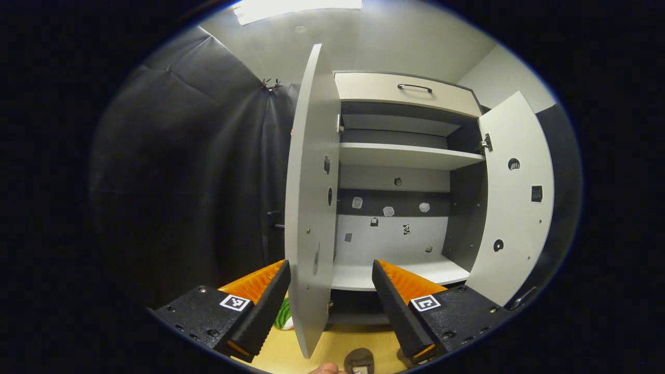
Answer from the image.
**Question:** How much distance separates the camera from the spot at pixel (310,288)?
**Answer:** 21.0 cm

**Question:** From where this photo was taken, how far away is the spot at pixel (271,275)?
**Answer:** 11.7 cm

**Question:** The spot at pixel (314,194) from the spot at pixel (440,129), distance?
**Answer:** 61.9 cm

**Question:** Give me the range from the camera to the spot at pixel (314,194).
**Answer:** 22.2 cm

**Question:** How far apart are the spot at pixel (231,236) and the spot at pixel (310,288) in real space, point to point?
**Answer:** 48.7 cm

**Question:** is the spot at pixel (400,270) nearer to camera compared to the spot at pixel (440,129)
**Answer:** yep

